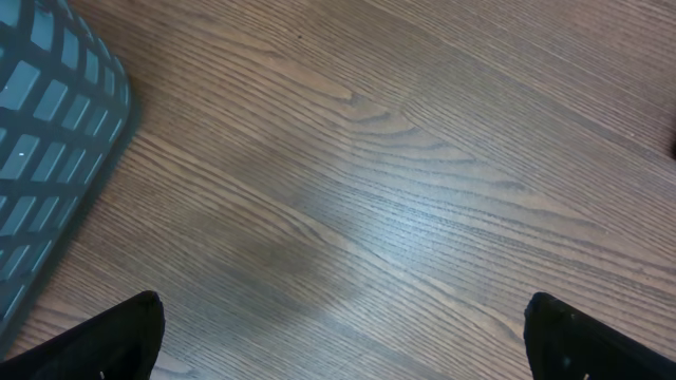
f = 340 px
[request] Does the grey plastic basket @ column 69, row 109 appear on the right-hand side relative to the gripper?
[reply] Nope
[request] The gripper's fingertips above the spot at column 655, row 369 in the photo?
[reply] Yep
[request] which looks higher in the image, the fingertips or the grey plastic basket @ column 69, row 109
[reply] The grey plastic basket @ column 69, row 109
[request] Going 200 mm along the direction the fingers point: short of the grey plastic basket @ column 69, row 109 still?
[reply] Nope
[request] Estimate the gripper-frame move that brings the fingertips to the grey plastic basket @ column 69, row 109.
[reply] 160 mm to the left; 28 mm up; 131 mm forward
